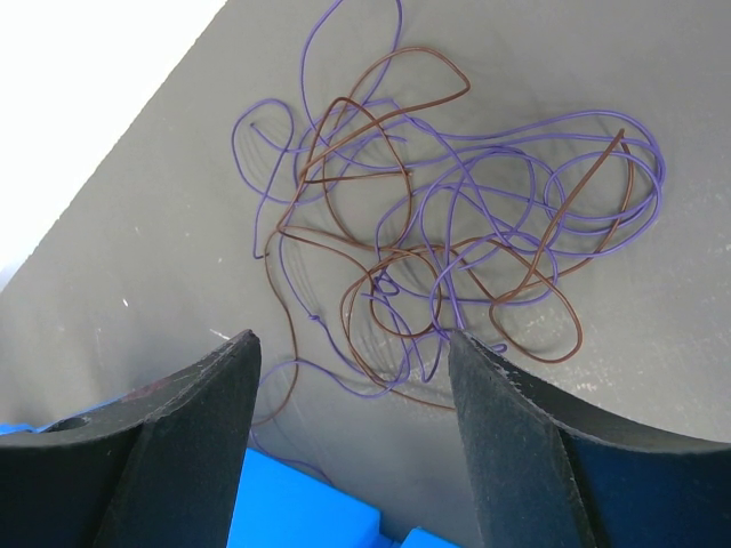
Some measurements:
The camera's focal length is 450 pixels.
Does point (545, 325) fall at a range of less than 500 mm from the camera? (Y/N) Y
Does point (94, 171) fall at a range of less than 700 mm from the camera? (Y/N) Y
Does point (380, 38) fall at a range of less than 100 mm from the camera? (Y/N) N
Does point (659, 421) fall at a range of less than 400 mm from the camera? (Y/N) Y
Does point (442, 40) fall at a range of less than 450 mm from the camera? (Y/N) Y
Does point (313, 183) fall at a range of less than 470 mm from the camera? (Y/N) Y
